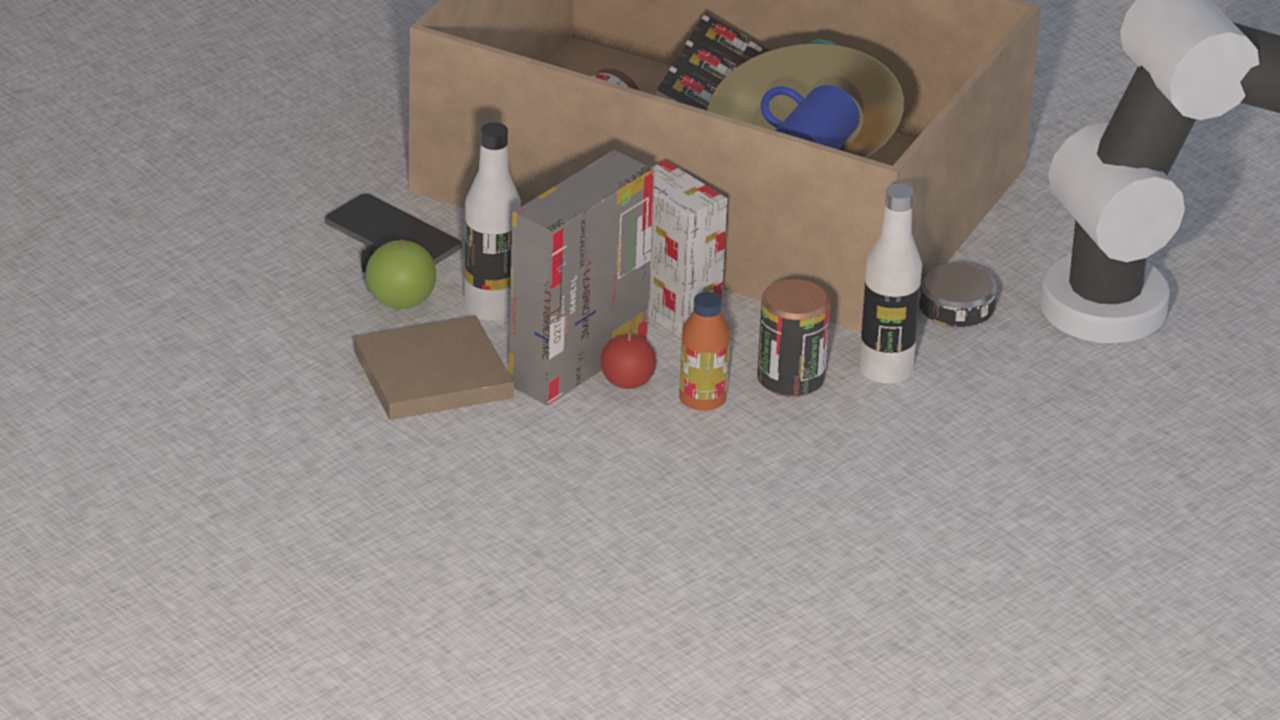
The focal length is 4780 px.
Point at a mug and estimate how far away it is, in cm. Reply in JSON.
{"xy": [816, 115], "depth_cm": 529.2}
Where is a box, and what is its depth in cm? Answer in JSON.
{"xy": [683, 245], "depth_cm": 520.3}
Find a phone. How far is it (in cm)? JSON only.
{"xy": [389, 226], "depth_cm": 541.8}
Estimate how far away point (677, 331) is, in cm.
527.1
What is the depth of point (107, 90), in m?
5.648
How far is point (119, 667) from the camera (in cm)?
477.1
